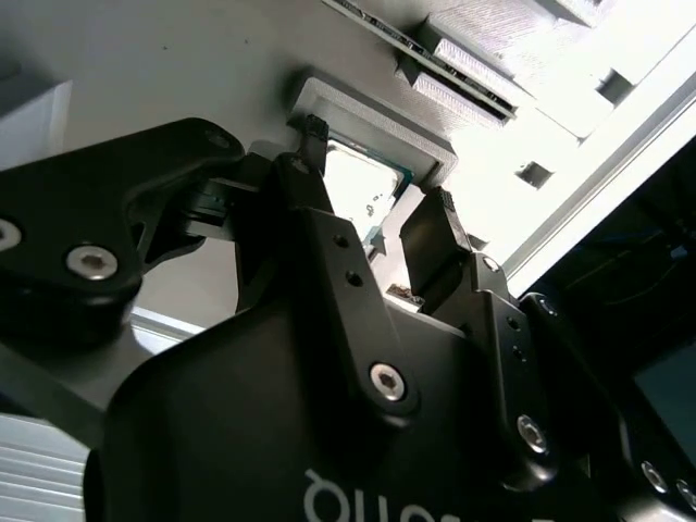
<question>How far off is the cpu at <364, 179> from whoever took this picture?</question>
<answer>0.151m</answer>
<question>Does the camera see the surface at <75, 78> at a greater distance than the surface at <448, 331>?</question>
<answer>yes</answer>
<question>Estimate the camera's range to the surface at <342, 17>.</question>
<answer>0.131m</answer>
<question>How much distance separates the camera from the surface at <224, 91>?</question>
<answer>0.144m</answer>
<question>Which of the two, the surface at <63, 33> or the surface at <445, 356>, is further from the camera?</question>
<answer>the surface at <63, 33></answer>
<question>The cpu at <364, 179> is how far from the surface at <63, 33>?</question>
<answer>0.104m</answer>
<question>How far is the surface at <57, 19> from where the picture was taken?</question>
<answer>0.128m</answer>
